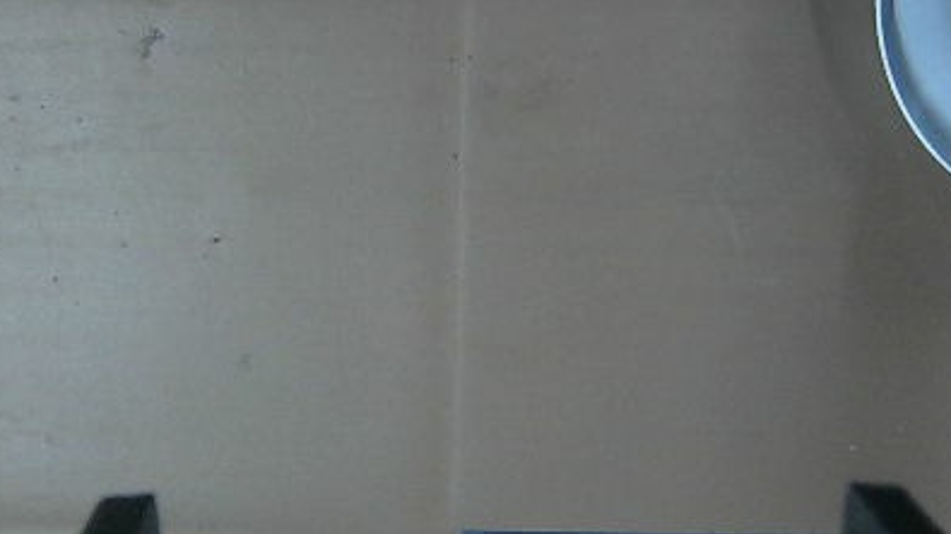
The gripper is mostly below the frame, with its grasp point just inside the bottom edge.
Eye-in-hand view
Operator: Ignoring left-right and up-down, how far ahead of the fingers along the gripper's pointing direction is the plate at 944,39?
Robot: 10.1in.
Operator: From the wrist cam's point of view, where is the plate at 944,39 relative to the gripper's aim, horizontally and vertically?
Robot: Right 7.1in / up 2.4in.
